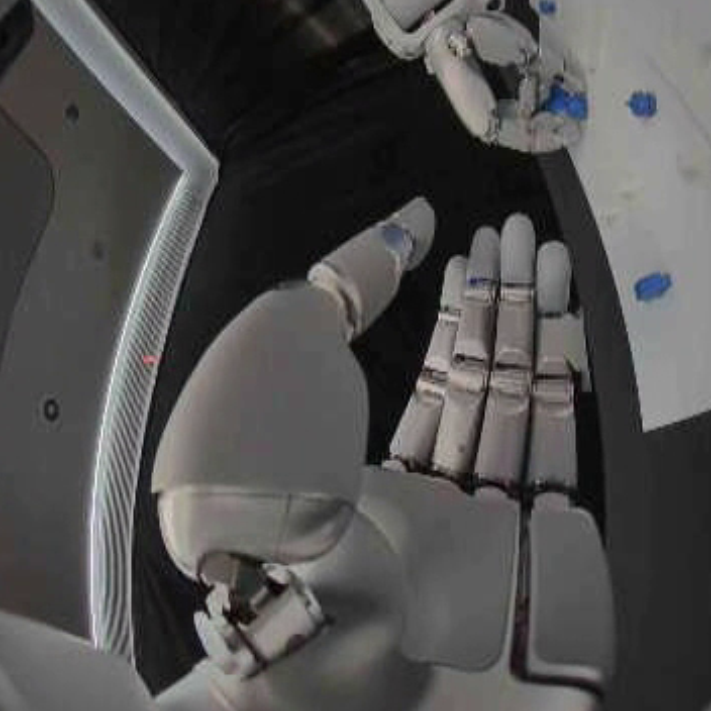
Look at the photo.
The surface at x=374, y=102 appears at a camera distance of 113 centimeters.
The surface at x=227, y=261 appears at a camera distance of 137 centimeters.
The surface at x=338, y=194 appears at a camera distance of 107 centimeters.
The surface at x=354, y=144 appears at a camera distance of 111 centimeters.
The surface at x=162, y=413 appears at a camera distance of 133 centimeters.
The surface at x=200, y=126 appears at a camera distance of 158 centimeters.
